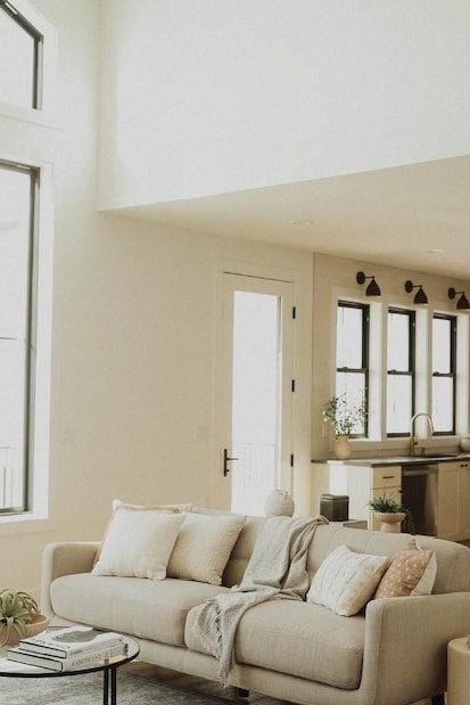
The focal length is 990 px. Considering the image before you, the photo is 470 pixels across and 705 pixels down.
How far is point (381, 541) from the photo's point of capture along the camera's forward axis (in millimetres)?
4378

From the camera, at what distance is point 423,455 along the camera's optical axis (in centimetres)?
919

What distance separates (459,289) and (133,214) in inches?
176

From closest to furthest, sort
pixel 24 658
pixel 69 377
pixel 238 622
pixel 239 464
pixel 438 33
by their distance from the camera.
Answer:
pixel 24 658 < pixel 238 622 < pixel 438 33 < pixel 69 377 < pixel 239 464

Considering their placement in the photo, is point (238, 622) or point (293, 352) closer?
point (238, 622)

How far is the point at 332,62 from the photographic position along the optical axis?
17.4 feet

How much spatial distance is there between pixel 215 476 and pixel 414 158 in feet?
10.4

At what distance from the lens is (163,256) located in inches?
275

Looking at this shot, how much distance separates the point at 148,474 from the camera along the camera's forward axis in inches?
268

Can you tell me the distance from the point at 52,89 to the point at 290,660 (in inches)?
160

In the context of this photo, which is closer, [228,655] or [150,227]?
[228,655]

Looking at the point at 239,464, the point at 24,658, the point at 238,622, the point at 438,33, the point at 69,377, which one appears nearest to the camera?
the point at 24,658

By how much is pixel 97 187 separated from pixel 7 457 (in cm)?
187

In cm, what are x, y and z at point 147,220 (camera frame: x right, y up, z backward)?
(-61, 91, -685)

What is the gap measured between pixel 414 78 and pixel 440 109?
9.2 inches

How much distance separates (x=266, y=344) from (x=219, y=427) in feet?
2.81

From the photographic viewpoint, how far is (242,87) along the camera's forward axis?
18.9 ft

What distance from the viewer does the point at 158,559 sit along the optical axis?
4.80 metres

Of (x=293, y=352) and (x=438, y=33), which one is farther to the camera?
(x=293, y=352)

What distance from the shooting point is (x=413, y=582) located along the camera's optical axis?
13.0ft

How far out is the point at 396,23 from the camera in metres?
5.02

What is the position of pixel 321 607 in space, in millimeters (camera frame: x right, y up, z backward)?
(366, -1078, -4165)

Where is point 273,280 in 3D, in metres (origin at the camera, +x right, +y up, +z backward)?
(0.31, 0.57, -7.81)
